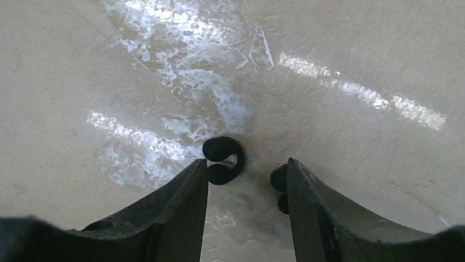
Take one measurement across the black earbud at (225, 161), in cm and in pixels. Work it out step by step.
Real size ≈ 2.5 cm
Edge pixels: (220, 137), (229, 181)
Apparent size = sqrt((229 - 220)^2 + (181 - 137)^2) = 45 px
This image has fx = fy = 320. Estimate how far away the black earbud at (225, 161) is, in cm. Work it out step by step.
Distance = focal length * real size / apparent size = 320 * 2.5 / 45 = 17.8 cm
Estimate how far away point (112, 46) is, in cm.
18.2
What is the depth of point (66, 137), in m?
0.19
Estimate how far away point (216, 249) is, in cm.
18.7
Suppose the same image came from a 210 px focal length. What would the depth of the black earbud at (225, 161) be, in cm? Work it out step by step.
Distance = focal length * real size / apparent size = 210 * 2.5 / 45 = 11.7 cm
